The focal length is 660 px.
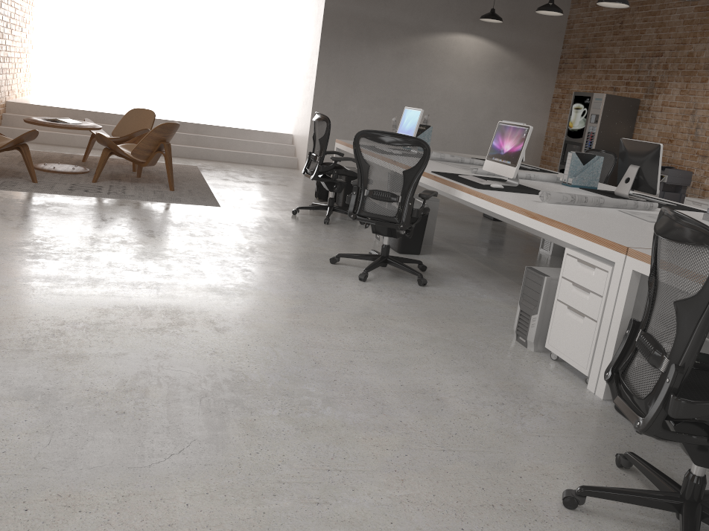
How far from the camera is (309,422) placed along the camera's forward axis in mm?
2683

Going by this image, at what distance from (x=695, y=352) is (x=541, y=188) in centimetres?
360

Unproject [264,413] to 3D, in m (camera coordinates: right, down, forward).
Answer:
(-0.36, 0.60, 2.70)

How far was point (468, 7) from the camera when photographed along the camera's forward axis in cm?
1046

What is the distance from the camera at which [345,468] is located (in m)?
2.39

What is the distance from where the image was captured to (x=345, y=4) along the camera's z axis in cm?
987

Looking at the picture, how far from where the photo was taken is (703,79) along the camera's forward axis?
8344mm

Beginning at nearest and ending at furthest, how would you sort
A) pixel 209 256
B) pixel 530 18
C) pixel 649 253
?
pixel 649 253 → pixel 209 256 → pixel 530 18

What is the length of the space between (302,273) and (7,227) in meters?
2.22

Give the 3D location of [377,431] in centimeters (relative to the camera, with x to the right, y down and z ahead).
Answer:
(9, 67, 268)

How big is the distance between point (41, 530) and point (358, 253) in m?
3.47

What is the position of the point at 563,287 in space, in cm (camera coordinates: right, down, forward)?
(115, 12, 363)

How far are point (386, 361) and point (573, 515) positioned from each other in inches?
51.2

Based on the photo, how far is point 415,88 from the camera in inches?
417

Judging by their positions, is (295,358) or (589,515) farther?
(295,358)

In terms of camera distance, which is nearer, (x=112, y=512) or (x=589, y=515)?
(x=112, y=512)

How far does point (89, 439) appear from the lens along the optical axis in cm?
235

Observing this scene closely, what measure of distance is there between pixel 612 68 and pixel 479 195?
6736mm

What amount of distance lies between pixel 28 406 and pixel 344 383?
1309 mm

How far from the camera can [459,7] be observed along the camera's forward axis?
410 inches

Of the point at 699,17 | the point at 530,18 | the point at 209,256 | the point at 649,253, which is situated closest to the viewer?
the point at 649,253

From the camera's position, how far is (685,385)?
7.57 ft

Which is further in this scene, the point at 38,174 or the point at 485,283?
the point at 38,174
